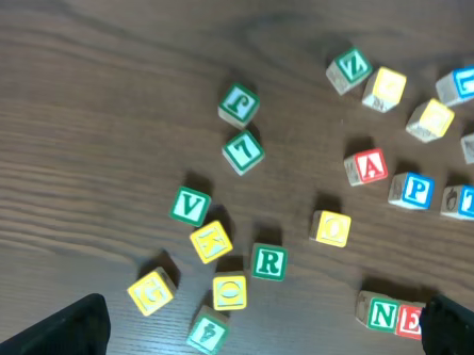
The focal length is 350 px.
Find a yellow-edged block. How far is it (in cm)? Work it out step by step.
Location: (151, 291)
Edge pixels: (135, 304), (169, 280)
Apparent size = sqrt((169 - 135)^2 + (304 - 280)^2) = 42 px
Physical size ≈ 3.5 cm
Distance = focal length * physical size / apparent size = 350 * 3.5 / 42 = 29.2 cm
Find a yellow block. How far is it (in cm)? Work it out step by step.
Location: (211, 241)
Edge pixels: (203, 226), (218, 257)
Apparent size = sqrt((218 - 203)^2 + (257 - 226)^2) = 34 px
Physical size ≈ 3.1 cm
Distance = focal length * physical size / apparent size = 350 * 3.1 / 34 = 31.9 cm
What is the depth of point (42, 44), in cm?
34.2
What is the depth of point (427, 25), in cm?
39.1
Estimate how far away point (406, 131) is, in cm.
37.9
